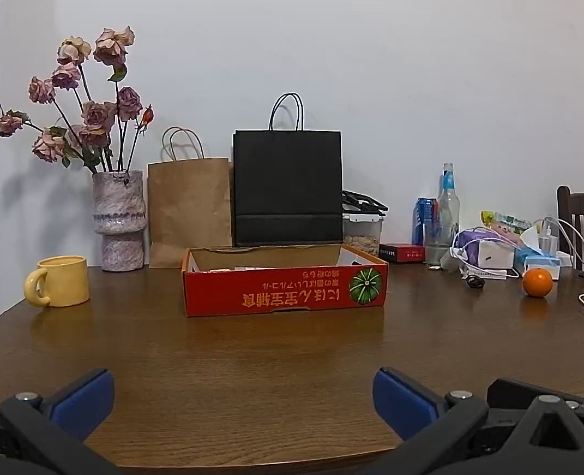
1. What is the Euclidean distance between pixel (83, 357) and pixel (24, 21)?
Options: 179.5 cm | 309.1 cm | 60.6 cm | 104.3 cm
104.3 cm
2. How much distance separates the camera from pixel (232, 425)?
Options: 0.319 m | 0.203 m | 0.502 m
0.319 m
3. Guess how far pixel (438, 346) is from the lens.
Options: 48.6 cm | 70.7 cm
48.6 cm
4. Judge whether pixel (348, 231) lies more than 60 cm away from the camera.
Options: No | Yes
Yes
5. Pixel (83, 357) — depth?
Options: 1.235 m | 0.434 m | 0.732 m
0.434 m
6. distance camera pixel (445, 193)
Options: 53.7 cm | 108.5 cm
108.5 cm
